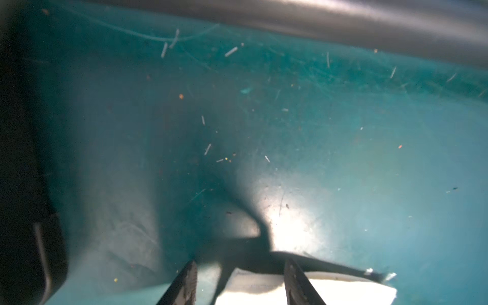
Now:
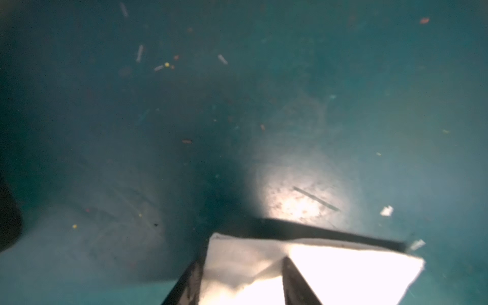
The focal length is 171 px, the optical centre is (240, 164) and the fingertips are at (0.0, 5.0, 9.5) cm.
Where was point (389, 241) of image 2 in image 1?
[370, 272]
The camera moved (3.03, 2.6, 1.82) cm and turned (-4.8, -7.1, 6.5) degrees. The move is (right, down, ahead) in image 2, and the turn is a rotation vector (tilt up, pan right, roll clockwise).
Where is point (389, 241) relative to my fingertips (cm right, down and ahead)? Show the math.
Match in image 1: (370, 272)
Lens distortion: small, but non-square pixels can throw off triangulation
Depth ≈ 10.2 cm
Right of the camera ≈ 8.9 cm
Down from the camera ≈ 4.2 cm
Offset = (right, down, depth) − fingertips = (8.9, 4.2, 10.2) − (0.0, 5.0, 9.5) = (8.9, -0.8, 0.7) cm
If I closed now, would that point be between the fingertips? no
